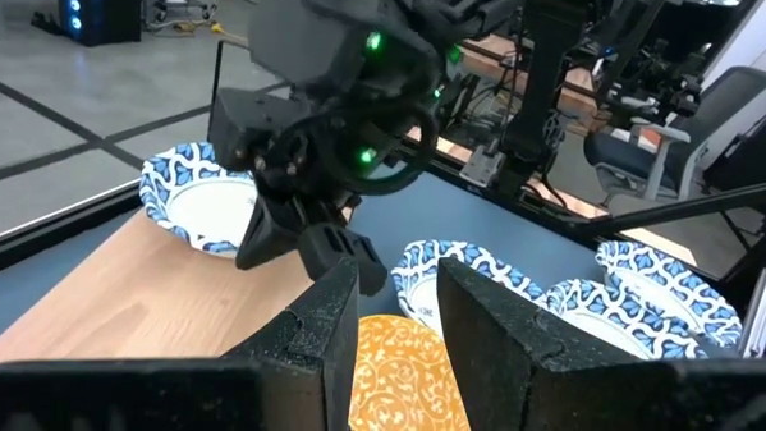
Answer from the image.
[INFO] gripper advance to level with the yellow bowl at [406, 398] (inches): 6.8
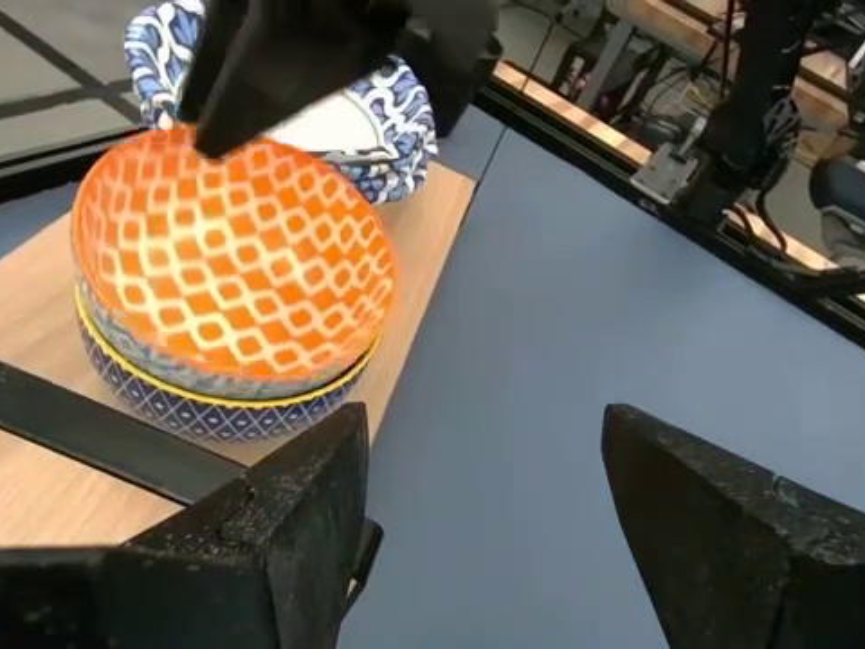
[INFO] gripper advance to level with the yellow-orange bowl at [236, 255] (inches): 4.7
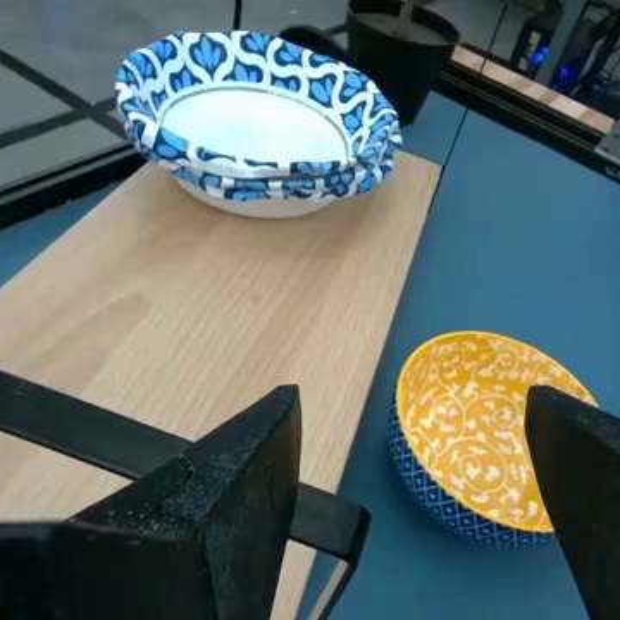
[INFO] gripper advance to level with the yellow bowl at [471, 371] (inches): 8.3
